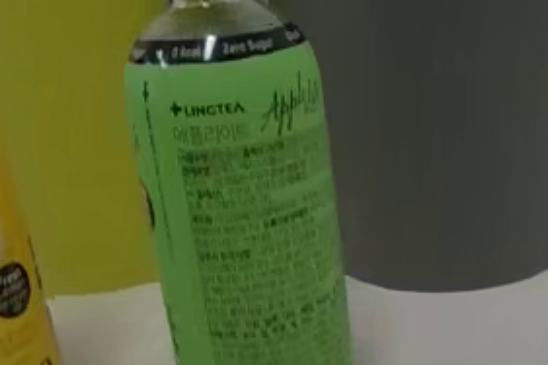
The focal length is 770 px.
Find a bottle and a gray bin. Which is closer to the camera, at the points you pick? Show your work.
Bottle: at (229, 135), depth ≈ 22.1 cm
Gray bin: at (451, 18), depth ≈ 35.3 cm
Comparison: 22.1 < 35.3
Closer: bottle
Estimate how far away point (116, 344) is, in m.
0.40
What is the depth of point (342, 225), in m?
0.43
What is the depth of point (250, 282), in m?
0.24
